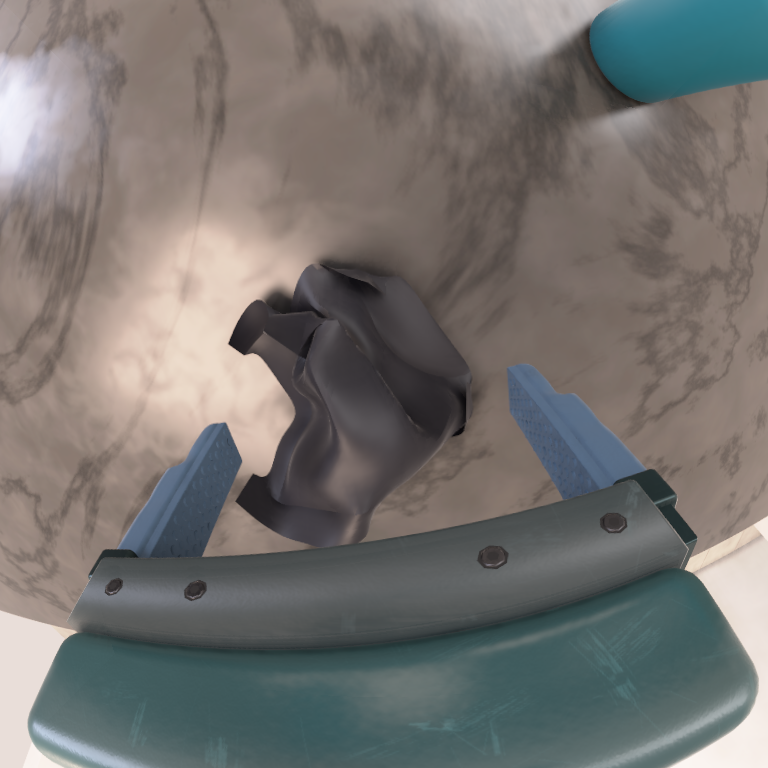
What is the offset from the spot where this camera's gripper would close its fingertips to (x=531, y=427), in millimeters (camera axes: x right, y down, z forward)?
(55, 1, -27)

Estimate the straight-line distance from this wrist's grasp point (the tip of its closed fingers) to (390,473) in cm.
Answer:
2.4

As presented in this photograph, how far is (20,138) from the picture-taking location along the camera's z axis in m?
0.137

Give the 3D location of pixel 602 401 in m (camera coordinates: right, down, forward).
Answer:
(0.137, 0.011, 0.224)

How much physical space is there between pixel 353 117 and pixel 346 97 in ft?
0.036

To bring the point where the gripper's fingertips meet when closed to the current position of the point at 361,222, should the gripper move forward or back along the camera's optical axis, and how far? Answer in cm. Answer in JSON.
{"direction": "forward", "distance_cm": 2.7}

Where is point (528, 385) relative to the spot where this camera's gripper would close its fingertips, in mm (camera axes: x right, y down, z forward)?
(55, -12, -24)

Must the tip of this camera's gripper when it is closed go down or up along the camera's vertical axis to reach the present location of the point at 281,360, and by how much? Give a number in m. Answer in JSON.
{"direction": "up", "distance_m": 0.025}

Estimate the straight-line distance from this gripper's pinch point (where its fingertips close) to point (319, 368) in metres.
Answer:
0.026

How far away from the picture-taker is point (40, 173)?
0.491 feet

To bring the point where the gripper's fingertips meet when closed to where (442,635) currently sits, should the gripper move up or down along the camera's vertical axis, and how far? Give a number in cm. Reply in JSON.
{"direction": "down", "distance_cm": 2.1}

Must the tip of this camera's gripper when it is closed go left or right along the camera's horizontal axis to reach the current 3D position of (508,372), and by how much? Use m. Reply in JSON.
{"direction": "right", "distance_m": 0.053}

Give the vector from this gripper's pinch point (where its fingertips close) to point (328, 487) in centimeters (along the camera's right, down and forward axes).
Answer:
(-1.6, 2.9, 0.3)

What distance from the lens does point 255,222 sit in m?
0.176

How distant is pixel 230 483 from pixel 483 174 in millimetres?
177

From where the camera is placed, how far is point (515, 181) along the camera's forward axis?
17.1cm

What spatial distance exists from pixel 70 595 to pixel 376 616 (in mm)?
491

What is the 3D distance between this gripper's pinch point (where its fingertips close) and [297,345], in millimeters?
39

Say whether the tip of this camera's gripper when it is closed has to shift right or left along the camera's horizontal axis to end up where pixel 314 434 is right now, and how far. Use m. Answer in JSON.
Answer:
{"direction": "left", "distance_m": 0.025}

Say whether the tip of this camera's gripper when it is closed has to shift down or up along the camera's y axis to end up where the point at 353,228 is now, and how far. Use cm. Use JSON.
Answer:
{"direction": "up", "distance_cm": 8.7}
